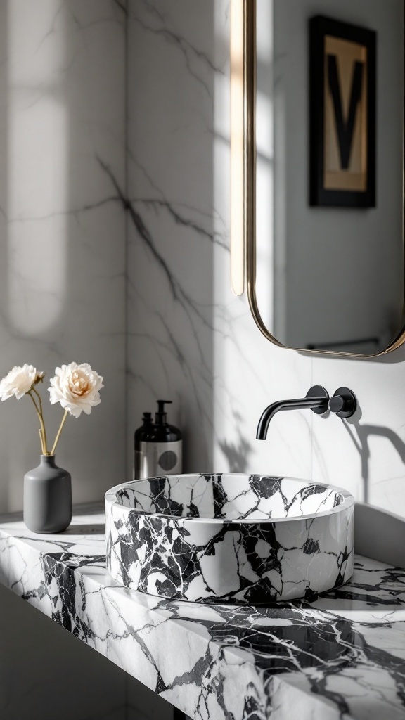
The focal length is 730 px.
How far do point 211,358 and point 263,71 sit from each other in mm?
613

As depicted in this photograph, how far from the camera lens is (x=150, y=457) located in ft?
5.39

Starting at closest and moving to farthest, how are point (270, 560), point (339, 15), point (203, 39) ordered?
point (270, 560) → point (339, 15) → point (203, 39)

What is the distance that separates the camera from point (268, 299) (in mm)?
1477

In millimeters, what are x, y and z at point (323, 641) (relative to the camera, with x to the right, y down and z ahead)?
(159, 370, 958)

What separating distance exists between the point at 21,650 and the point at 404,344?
1.16 meters

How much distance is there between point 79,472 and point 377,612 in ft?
3.17

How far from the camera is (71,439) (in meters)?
1.82

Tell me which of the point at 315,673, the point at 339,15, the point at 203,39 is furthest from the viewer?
the point at 203,39

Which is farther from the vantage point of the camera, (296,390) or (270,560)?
(296,390)

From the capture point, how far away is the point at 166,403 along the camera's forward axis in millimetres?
1676

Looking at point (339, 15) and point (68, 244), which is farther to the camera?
point (68, 244)

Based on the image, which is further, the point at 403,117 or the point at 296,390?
the point at 296,390

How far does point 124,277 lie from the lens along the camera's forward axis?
1.90 m

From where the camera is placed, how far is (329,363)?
1.36 meters

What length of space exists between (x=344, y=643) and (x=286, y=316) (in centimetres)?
66

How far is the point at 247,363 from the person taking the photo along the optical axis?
5.08 feet

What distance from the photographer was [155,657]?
104cm

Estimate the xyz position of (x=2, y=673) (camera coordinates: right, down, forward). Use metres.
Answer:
(-0.46, 0.73, 1.69)

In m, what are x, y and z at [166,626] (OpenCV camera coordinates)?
(-0.05, 0.37, 1.01)

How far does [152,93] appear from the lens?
179 cm

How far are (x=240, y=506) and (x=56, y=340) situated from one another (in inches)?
25.8

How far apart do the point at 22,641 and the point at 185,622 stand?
87 centimetres
